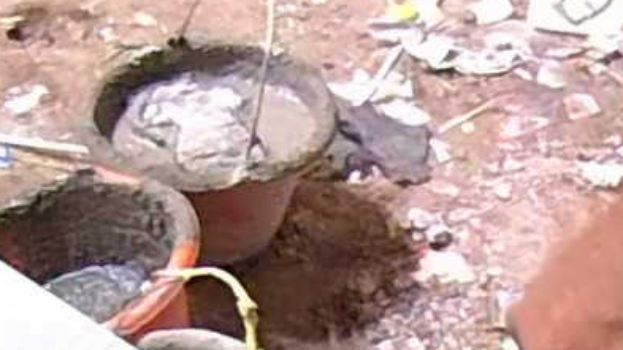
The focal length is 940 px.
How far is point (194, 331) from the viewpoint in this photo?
0.846 m

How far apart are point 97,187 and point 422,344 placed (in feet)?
1.383

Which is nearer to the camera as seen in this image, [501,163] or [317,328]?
[317,328]

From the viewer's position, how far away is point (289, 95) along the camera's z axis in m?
1.178

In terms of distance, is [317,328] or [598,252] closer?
[598,252]

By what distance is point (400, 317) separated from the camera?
3.793 feet

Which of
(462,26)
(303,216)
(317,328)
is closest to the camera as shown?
(317,328)

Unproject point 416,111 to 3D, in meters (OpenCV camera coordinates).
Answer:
(0.156, -0.096, 1.441)

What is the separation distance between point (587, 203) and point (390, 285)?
0.298 m

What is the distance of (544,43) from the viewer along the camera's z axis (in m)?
1.578

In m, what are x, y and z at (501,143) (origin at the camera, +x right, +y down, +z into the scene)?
(0.276, -0.047, 1.410)

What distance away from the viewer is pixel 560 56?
156.0cm

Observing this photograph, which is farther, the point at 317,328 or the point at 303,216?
the point at 303,216

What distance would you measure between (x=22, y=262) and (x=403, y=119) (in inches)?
24.46

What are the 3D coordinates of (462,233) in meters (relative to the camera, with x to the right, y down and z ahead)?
(0.196, 0.076, 1.268)

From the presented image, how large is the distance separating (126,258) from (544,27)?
0.879 m

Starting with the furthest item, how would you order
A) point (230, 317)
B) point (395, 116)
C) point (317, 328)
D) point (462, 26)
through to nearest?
point (462, 26) → point (395, 116) → point (317, 328) → point (230, 317)

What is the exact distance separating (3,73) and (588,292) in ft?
3.751

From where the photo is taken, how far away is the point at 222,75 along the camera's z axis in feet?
3.943

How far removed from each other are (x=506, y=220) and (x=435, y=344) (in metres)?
0.232

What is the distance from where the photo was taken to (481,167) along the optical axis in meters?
1.368

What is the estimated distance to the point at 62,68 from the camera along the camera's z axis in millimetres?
1405

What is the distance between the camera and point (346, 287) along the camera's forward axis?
118.5 centimetres
